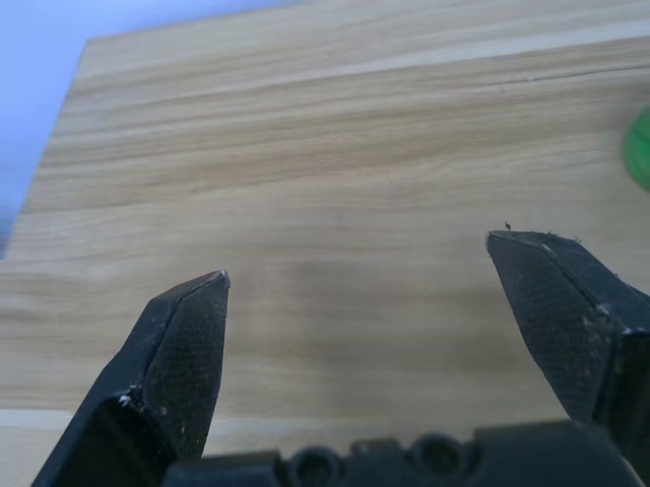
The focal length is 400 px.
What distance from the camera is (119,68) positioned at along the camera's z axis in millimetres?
199

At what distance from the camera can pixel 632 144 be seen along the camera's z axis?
0.13m

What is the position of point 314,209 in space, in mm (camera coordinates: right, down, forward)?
(-5, -12, 144)

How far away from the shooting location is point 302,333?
12.2 cm

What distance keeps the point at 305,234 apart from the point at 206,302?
5.4 centimetres

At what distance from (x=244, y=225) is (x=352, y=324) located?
0.06 m

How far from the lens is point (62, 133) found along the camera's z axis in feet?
0.61

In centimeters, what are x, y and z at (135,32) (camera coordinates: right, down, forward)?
(-10.4, -11.4, 21.1)

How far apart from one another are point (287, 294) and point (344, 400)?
0.04 meters

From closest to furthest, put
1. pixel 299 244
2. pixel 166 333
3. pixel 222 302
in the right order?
pixel 166 333 → pixel 222 302 → pixel 299 244

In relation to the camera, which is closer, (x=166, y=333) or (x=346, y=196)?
(x=166, y=333)

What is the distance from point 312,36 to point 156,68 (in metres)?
0.08

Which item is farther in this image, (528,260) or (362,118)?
(362,118)

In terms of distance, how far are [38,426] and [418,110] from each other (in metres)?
0.17

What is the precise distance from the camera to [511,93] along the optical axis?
155mm

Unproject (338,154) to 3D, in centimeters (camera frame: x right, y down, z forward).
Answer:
(0.4, -3.5, 15.4)

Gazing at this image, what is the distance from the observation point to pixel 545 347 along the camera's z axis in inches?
3.04

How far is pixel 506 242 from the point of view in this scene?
3.80 inches

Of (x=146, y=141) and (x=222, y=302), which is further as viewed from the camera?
(x=146, y=141)

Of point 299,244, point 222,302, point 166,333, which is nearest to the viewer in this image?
point 166,333

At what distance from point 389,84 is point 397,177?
0.156 feet

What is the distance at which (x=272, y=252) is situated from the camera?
0.14 m

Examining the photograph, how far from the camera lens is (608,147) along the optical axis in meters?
0.14
